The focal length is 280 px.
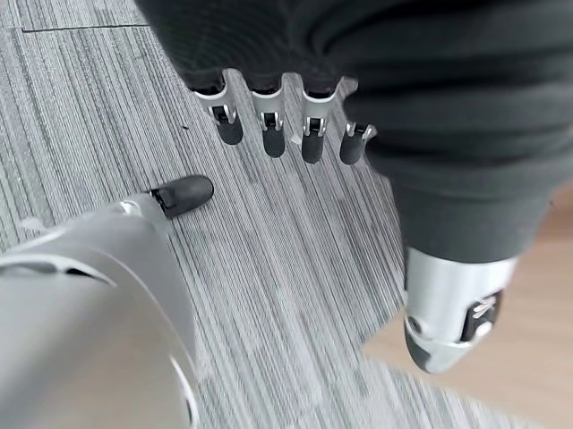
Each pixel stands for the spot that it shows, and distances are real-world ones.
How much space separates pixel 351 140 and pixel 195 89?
8.3 cm

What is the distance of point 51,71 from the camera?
1.765 feet

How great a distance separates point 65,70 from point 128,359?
0.661 m

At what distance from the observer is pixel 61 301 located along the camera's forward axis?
0.130 m

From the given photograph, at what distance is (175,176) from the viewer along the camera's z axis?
1.945 feet

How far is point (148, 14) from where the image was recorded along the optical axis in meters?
0.064

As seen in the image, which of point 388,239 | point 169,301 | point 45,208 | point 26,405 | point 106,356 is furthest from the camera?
point 388,239

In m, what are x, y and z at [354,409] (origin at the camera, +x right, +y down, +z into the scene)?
(0.143, 0.417, 0.660)

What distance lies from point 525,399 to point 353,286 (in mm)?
390

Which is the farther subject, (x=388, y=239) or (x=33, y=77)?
(x=388, y=239)

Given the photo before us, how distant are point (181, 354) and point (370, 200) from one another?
2.210 feet

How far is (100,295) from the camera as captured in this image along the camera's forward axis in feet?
0.486

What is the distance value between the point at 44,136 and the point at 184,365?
569mm

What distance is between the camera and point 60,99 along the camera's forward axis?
0.537 meters

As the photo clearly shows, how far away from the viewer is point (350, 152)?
168mm

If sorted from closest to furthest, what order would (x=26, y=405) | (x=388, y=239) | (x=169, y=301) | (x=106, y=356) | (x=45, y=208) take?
(x=26, y=405) → (x=106, y=356) → (x=169, y=301) → (x=45, y=208) → (x=388, y=239)

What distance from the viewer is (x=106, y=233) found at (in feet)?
0.746

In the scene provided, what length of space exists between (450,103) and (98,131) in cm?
67.1

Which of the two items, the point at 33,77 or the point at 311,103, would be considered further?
the point at 33,77

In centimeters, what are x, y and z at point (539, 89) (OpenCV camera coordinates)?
(3.6, -2.1, 4.2)

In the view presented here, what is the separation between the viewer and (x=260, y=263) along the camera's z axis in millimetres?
633

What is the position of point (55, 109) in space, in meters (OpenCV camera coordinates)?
(-0.446, -0.229, 0.531)

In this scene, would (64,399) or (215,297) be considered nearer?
(64,399)
